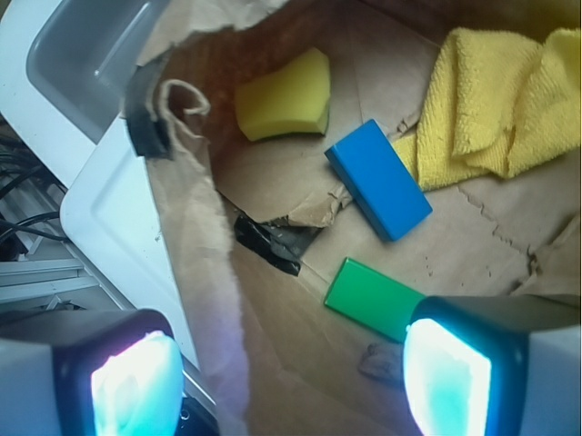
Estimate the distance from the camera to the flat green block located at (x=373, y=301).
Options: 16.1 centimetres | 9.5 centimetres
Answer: 16.1 centimetres
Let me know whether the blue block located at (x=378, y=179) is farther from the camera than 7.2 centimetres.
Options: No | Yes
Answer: Yes
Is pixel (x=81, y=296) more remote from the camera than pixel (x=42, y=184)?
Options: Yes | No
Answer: No
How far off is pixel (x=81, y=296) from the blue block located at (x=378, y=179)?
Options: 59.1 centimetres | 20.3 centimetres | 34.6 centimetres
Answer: 20.3 centimetres
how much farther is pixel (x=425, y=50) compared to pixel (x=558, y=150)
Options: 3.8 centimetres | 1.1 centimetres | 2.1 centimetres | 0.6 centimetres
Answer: 3.8 centimetres
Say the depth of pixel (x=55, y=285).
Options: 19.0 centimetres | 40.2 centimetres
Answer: 19.0 centimetres
